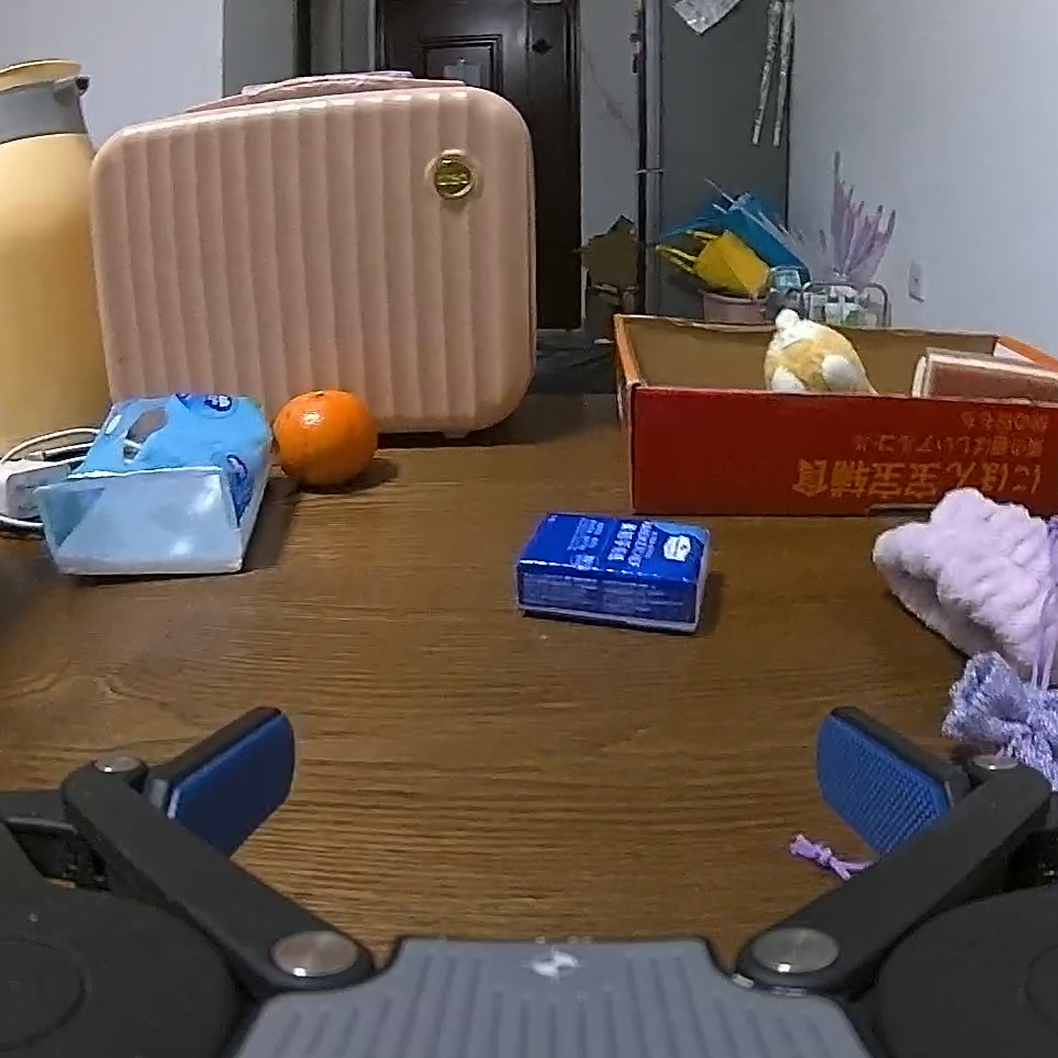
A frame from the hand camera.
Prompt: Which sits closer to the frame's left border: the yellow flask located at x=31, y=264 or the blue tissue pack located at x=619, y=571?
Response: The yellow flask

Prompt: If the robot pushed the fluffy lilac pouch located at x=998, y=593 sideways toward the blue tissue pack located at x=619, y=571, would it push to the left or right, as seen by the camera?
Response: Left

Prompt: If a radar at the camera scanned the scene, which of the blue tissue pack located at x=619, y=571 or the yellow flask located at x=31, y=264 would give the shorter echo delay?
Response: The blue tissue pack

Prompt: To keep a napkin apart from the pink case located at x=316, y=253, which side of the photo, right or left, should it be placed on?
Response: Right

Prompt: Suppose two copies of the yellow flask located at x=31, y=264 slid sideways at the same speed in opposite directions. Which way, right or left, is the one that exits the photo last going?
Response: Right

